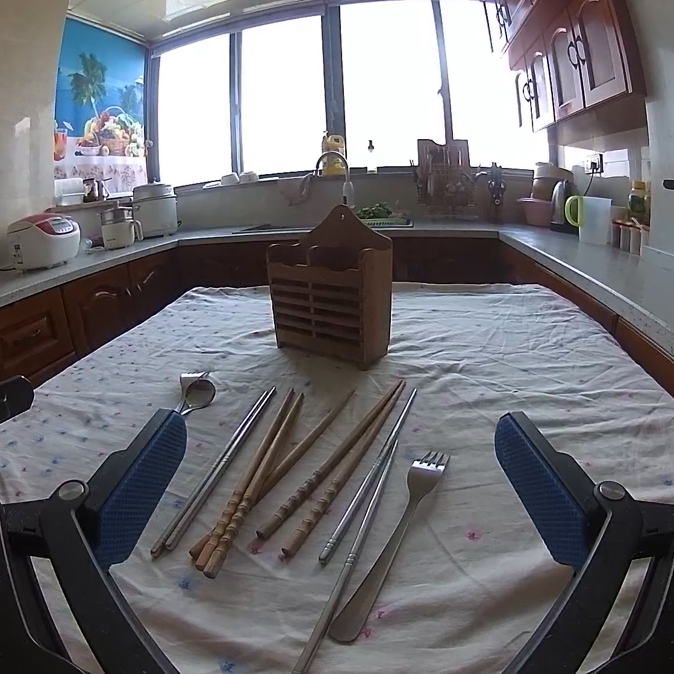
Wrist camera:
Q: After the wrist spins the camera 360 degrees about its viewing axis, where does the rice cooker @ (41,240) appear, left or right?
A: Left.
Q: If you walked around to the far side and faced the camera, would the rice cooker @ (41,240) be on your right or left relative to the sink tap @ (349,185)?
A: Right.
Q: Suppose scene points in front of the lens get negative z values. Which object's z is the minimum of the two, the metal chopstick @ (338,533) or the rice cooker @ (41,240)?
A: The rice cooker.
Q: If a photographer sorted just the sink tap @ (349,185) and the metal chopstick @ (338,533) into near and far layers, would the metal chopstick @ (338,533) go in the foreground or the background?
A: The foreground.
